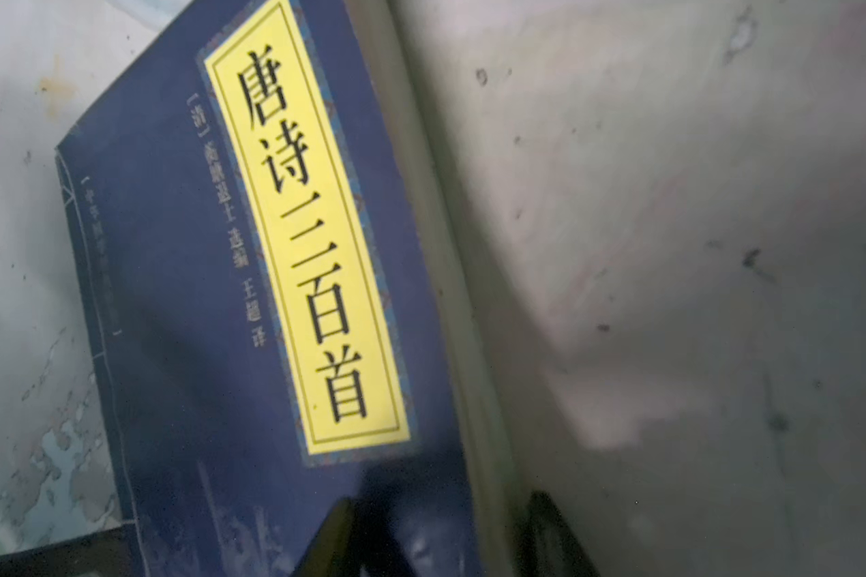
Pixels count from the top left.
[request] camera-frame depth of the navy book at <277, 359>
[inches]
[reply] about 4.1 inches
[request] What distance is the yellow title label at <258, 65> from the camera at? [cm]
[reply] about 10.2 centimeters
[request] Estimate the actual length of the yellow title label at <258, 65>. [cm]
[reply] about 9.0 centimeters
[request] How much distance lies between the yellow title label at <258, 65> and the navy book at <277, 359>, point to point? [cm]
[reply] about 6.1 centimeters
